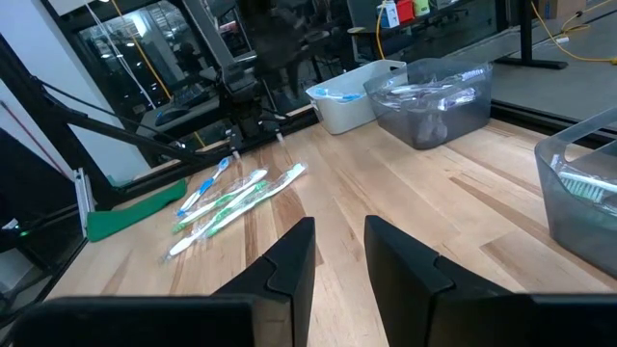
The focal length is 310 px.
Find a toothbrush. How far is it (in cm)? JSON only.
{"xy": [224, 164], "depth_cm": 69.0}
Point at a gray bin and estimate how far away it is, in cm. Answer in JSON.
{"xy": [427, 120], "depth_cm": 44.4}
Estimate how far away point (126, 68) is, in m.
3.252
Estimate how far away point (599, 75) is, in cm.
230.5
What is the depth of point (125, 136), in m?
0.662
